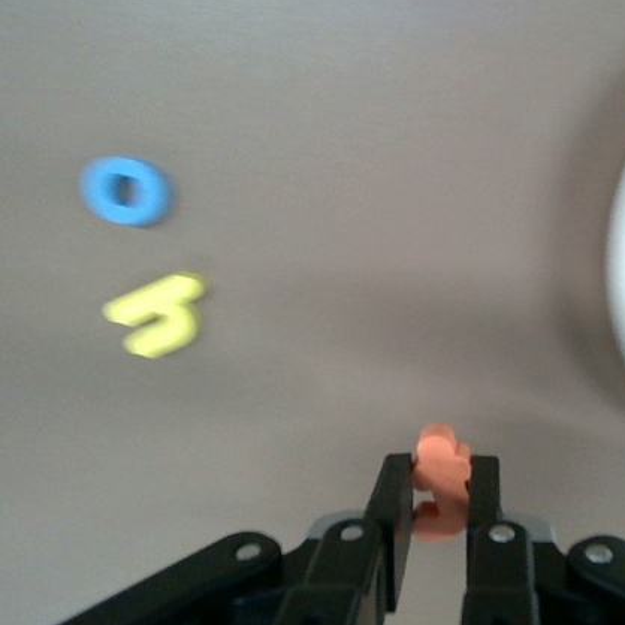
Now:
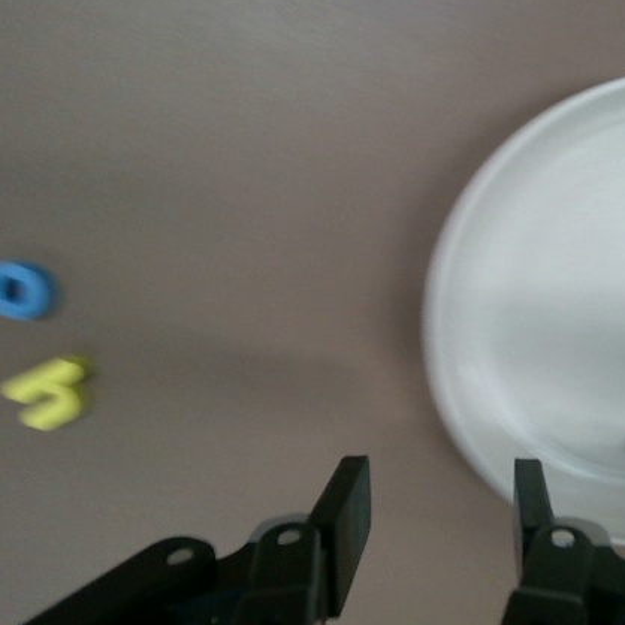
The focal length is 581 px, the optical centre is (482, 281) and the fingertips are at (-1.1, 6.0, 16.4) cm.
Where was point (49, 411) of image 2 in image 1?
[158, 335]
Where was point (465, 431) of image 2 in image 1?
out of view
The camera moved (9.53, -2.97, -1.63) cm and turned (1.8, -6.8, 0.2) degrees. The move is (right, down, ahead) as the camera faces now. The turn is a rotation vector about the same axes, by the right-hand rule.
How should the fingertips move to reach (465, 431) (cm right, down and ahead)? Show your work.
Match in image 1: out of view, so can't triangulate
Depth by eye ≈ 24.5 cm
Right of the camera = (x - centre x) * depth / focal length = (465 - 482) * 24.5 / 581 = -0.7 cm
Down from the camera = (y - centre y) * depth / focal length = (431 - 281) * 24.5 / 581 = 6.3 cm
From the fingertips = (right, down, depth) - fingertips = (-0.7, 6.3, 24.5) - (-1.1, 6.0, 16.4) = (0.4, 0.3, 8.1) cm
Between the fingers? no
